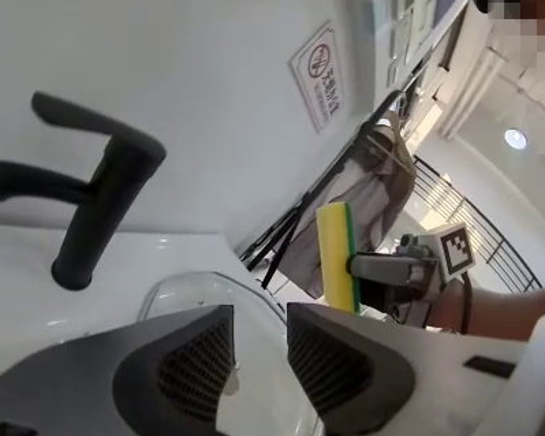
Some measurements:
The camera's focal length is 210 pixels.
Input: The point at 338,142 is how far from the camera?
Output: 0.603 m
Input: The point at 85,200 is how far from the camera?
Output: 0.119 m
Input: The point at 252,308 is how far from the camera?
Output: 0.389 m
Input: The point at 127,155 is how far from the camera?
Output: 0.120 m
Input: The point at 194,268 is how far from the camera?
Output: 0.350 m
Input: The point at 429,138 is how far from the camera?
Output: 4.099 m
